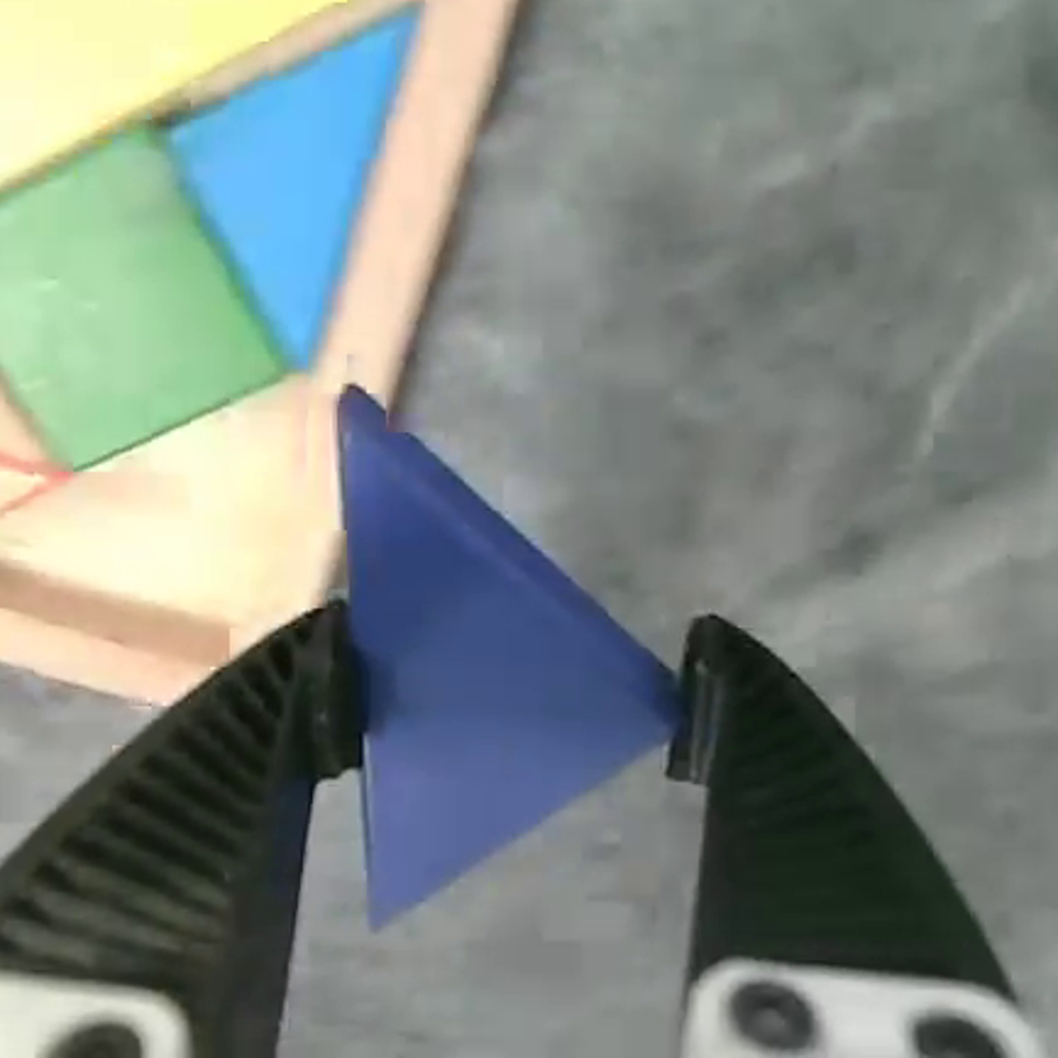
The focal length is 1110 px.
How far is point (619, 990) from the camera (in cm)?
21.0
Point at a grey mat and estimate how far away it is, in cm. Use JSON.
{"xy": [954, 255], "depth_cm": 15.1}
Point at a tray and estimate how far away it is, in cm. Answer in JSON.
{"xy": [463, 157], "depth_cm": 14.3}
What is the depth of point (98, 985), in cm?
7.8
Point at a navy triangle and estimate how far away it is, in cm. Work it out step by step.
Location: (475, 646)
Opposite edges: (358, 657), (631, 639)
Size in the image = √((631 − 358)² + (657 − 639)²) = 274 px
True size ≈ 3.1 cm
Depth = focal length × true size / size in the image = 1110 × 3.1 / 274 = 12.6 cm
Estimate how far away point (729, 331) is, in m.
0.16
